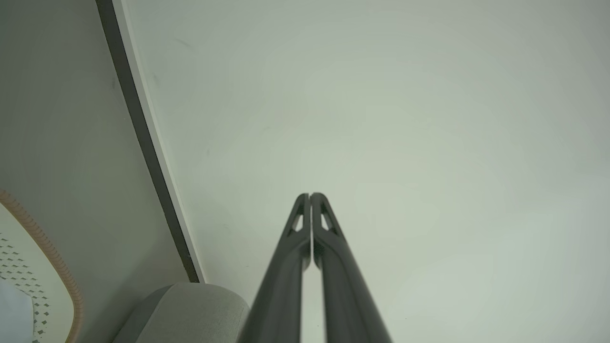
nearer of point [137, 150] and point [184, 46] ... point [184, 46]
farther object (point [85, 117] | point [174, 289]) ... point [174, 289]
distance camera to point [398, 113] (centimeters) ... 60.5
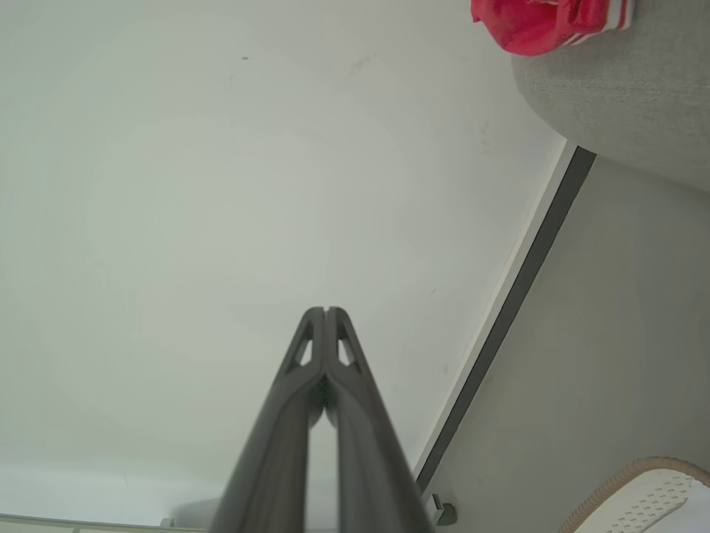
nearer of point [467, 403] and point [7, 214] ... point [7, 214]
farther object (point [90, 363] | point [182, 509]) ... point [182, 509]
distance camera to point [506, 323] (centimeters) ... 79.8
